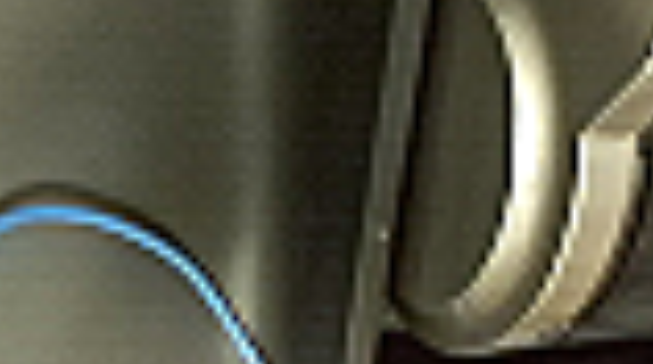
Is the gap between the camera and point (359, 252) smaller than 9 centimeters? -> No
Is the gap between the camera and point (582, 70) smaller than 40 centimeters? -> Yes
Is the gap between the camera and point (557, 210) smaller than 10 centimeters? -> No
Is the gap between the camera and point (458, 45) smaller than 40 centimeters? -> Yes
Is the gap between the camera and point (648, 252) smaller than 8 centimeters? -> No
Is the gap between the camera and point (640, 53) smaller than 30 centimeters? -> Yes
